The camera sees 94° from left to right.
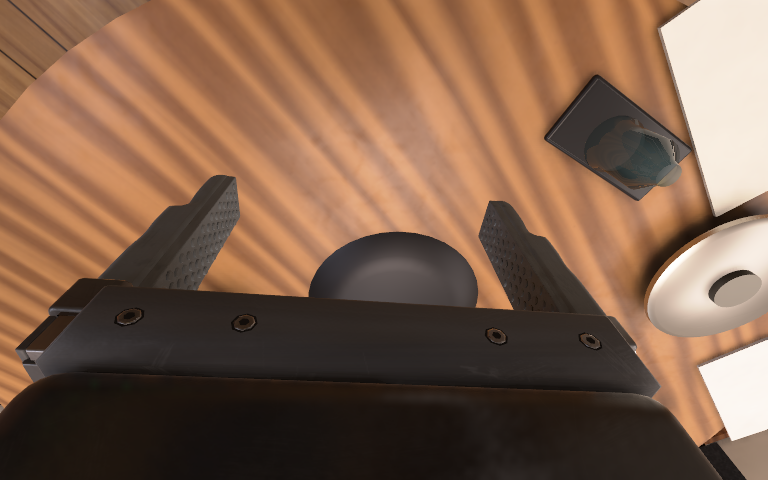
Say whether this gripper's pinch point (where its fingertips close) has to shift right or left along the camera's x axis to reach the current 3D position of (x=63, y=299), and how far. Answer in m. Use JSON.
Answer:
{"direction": "left", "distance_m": 0.063}

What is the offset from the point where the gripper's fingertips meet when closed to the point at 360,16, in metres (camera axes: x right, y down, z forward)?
(-0.011, -0.171, 0.135)

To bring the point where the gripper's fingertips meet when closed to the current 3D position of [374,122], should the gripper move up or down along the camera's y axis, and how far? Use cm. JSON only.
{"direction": "up", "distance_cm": 9.9}

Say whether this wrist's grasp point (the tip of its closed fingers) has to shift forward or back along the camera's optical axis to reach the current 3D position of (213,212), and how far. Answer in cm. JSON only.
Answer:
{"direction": "back", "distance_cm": 3.3}

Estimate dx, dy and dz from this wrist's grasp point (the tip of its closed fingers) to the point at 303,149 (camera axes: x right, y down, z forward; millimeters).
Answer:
(-72, -76, 195)

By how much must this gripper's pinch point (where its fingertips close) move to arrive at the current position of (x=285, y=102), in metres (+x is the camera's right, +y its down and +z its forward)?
(-0.083, -0.113, 0.170)

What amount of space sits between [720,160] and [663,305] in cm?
18.3

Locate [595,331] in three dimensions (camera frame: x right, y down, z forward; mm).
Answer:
(47, 20, 79)

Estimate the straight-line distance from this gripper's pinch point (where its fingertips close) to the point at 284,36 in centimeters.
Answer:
22.5

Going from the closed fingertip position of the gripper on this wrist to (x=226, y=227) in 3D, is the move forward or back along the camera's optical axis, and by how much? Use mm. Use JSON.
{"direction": "back", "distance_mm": 18}

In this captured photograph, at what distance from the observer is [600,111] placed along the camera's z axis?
13.46 inches

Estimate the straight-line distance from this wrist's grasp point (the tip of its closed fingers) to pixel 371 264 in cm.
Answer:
25.8

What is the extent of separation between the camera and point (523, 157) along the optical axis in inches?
14.66

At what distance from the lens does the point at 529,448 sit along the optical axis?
5.4 centimetres

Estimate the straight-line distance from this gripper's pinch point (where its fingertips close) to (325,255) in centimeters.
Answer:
27.6

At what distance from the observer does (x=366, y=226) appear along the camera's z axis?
0.410m

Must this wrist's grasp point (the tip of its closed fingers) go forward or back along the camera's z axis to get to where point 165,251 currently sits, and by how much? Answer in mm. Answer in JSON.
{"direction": "back", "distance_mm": 59}

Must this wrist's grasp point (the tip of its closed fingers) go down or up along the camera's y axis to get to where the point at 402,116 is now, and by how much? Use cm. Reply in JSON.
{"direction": "up", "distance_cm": 10.4}

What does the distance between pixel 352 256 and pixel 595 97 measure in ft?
0.958

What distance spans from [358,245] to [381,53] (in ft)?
0.660
